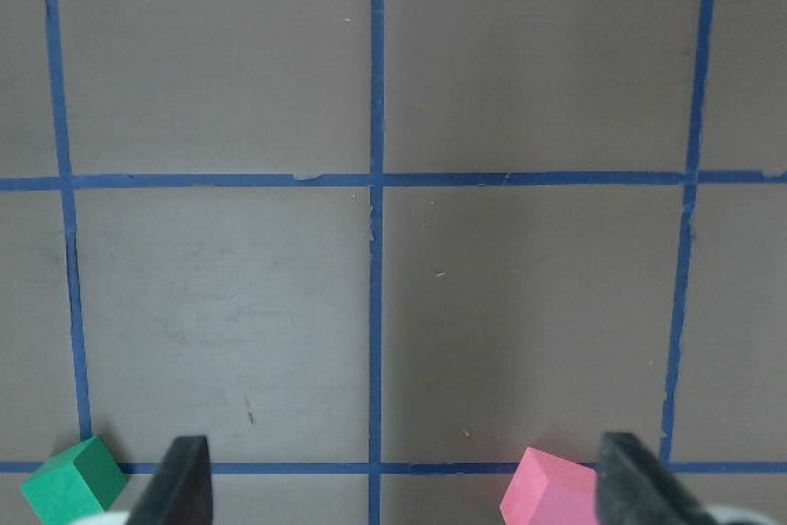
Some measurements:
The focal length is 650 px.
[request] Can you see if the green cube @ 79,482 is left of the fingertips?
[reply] yes
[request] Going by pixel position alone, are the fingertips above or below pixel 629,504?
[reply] above
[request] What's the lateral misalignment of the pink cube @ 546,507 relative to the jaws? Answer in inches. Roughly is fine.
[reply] right by 5 in
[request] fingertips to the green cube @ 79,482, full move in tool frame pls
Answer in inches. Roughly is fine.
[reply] left by 9 in; down by 7 in; forward by 11 in
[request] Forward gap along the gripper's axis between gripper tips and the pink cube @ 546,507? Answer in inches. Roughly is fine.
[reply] 11 in
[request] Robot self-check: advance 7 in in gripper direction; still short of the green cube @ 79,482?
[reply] yes
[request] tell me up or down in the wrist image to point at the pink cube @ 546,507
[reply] down
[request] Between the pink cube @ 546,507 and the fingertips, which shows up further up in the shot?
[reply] the fingertips
